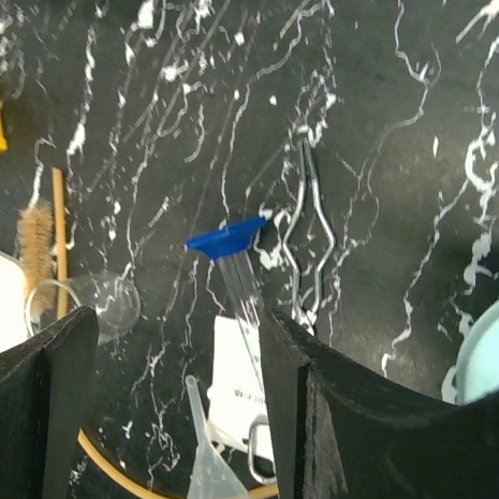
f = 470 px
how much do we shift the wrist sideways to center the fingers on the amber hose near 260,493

right 2.0 inches

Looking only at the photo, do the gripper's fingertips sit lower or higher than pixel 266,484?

higher

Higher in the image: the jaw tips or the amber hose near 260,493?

the jaw tips

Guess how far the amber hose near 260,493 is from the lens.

13.2 inches

